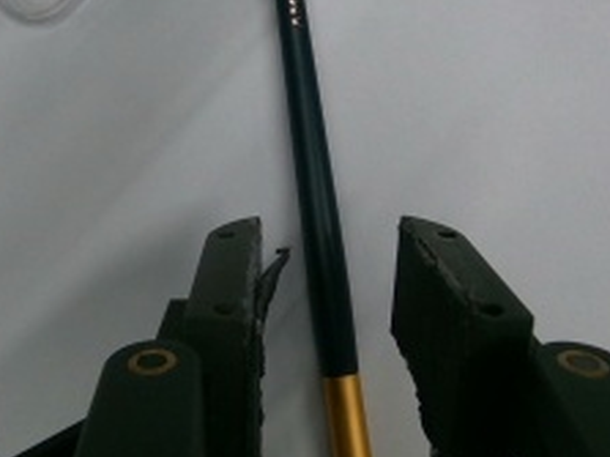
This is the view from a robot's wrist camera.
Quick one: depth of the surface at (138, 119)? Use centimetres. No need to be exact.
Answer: The depth is 12 centimetres.
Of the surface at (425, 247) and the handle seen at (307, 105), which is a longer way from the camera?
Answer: Farther: the handle seen at (307, 105)
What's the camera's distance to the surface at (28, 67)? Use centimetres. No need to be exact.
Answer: The depth is 12 centimetres.
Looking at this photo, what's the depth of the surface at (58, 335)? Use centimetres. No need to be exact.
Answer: The surface at (58, 335) sits about 12 centimetres away.
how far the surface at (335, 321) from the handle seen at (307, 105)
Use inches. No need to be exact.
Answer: Around 2 inches.
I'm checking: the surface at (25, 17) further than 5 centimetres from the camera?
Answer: Yes
